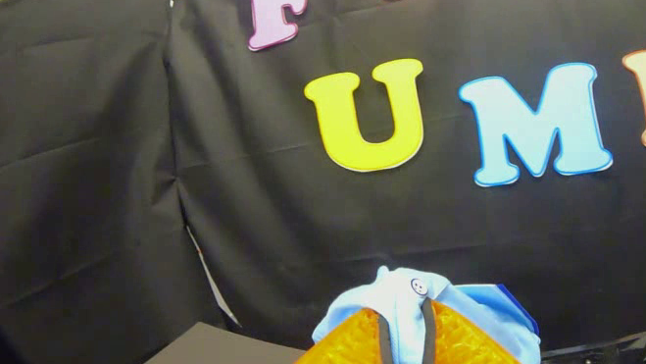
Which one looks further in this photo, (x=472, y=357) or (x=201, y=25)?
(x=201, y=25)

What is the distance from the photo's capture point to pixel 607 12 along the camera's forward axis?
0.465 m

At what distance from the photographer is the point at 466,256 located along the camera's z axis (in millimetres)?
763

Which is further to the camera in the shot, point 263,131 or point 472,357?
point 263,131

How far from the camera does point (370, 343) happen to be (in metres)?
0.095

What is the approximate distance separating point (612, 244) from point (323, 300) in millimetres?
865

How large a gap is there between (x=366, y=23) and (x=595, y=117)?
669 millimetres

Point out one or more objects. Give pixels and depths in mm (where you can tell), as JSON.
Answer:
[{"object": "black booth wall", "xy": [467, 229], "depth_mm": 752}, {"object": "light blue garment", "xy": [408, 297]}]

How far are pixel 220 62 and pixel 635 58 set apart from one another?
119.3 centimetres

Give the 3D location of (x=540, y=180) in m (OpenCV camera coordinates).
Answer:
(0.511, -0.003, 0.637)

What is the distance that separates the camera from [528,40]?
1.942 ft

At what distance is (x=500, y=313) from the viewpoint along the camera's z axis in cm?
13.1

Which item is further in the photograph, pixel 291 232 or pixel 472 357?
pixel 291 232

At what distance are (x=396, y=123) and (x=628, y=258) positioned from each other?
0.785 m

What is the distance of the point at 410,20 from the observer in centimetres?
72.8

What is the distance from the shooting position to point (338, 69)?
2.735 ft

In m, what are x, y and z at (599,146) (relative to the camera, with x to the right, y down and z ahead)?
(0.642, -0.096, 0.547)

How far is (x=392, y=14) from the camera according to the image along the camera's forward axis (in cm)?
74.5
